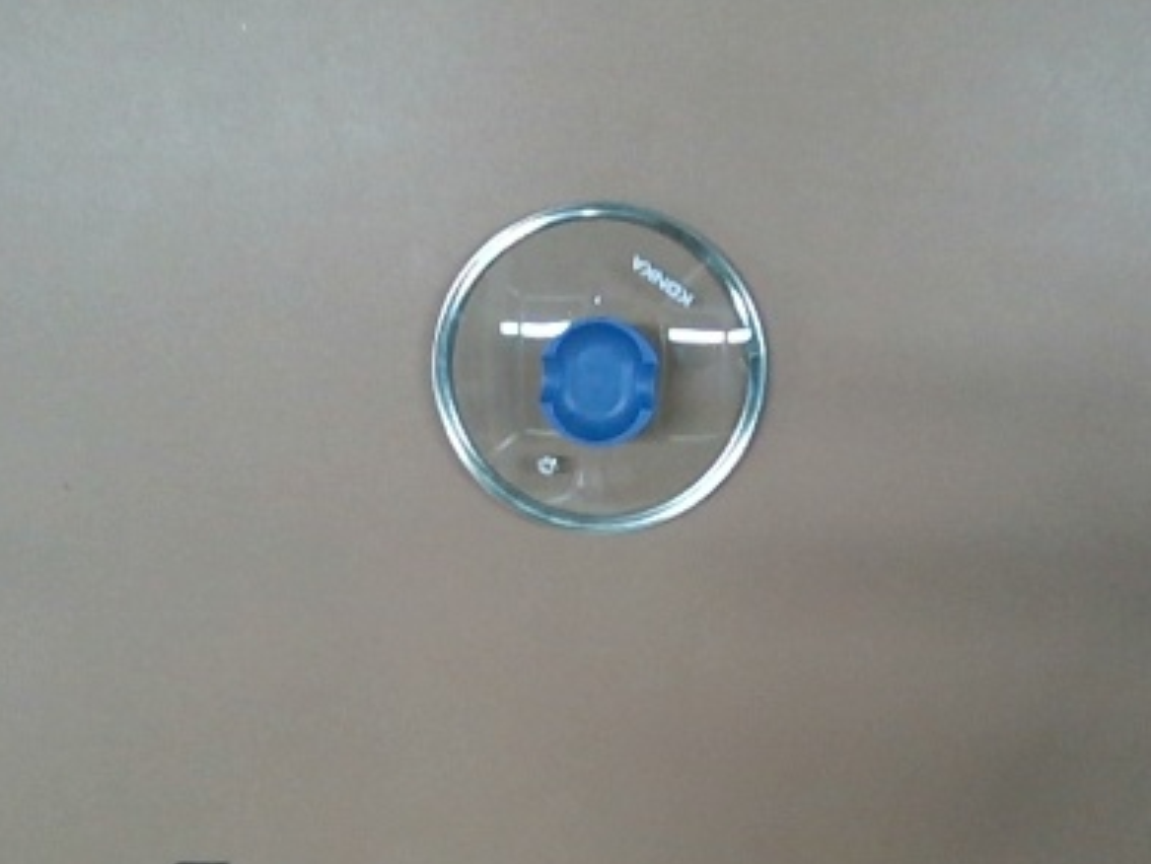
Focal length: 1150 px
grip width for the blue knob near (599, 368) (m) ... 0.053
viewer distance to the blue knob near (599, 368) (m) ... 0.544
